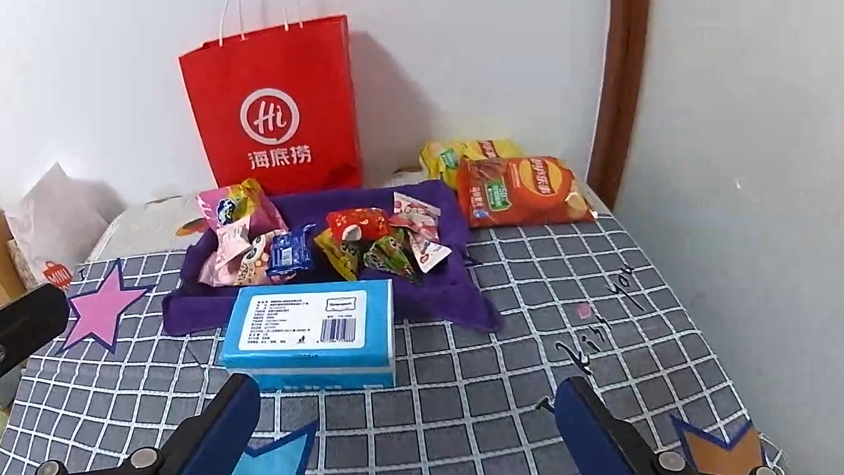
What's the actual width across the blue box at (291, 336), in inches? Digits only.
3.9
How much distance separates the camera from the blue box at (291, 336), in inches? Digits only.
12.6
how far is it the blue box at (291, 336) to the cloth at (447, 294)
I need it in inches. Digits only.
6.3
